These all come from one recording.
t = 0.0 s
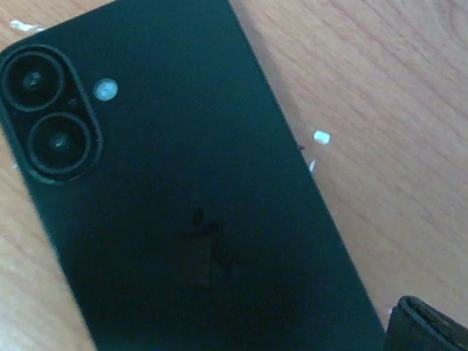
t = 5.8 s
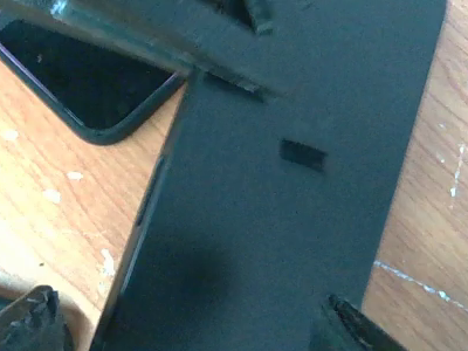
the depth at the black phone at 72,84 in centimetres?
17
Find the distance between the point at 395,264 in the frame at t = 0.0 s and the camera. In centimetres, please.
14
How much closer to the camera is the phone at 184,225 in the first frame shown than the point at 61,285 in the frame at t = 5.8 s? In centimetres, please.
4
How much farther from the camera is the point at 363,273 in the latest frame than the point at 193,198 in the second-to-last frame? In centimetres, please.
2
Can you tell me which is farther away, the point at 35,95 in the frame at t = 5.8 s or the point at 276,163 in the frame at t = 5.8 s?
point at 35,95 in the frame at t = 5.8 s
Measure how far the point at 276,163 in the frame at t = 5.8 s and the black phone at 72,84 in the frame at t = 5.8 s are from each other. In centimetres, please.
9
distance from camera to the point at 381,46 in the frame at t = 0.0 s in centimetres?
14
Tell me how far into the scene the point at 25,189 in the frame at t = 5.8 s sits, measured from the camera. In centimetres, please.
17
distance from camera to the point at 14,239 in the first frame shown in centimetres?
12
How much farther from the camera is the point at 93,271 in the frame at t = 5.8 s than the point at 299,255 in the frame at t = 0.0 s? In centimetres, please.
4
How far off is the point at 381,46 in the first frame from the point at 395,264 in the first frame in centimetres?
6
